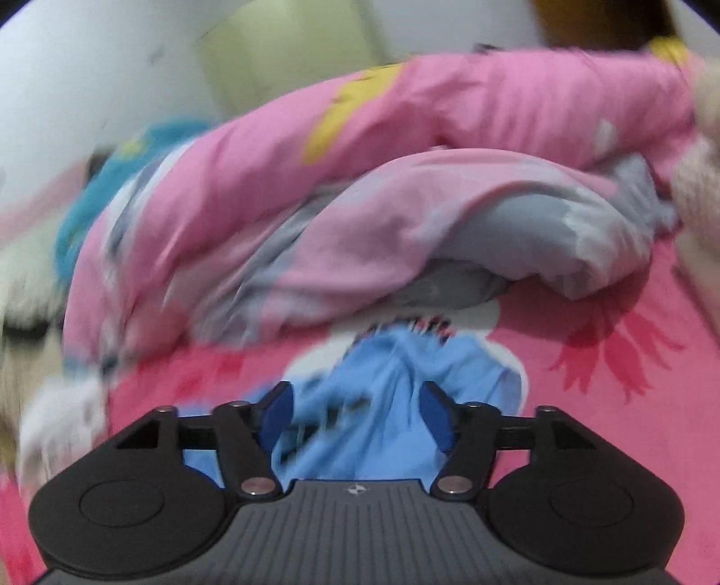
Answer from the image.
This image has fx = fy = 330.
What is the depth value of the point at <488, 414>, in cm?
9 centimeters
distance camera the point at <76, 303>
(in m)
0.39 meters
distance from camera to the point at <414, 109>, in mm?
257 millimeters
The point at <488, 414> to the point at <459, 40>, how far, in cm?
222 centimeters
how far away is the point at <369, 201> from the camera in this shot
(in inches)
11 inches
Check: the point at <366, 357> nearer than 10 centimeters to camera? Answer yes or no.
No
